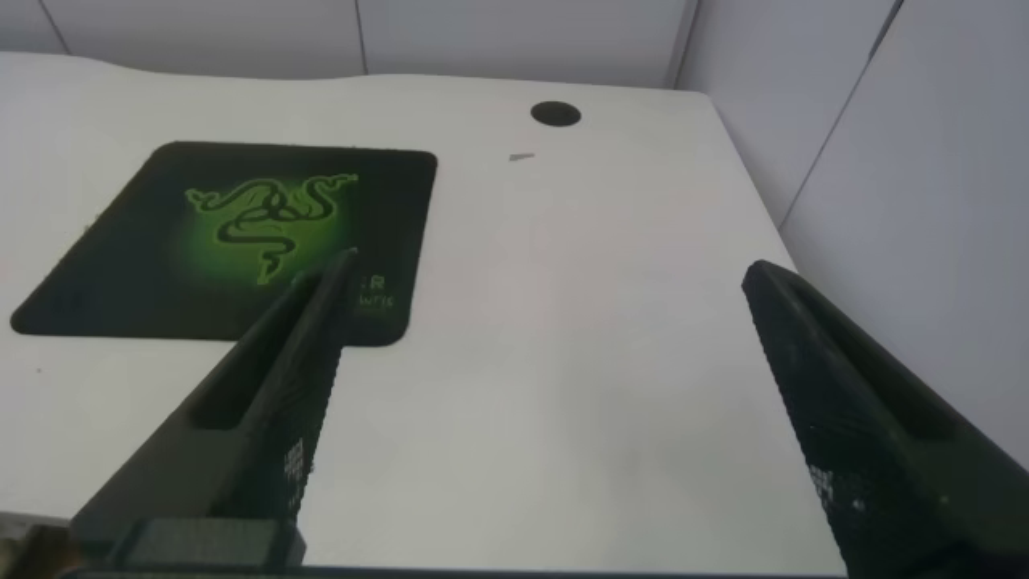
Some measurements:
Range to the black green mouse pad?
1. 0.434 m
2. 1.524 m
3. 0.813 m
1. 0.434 m
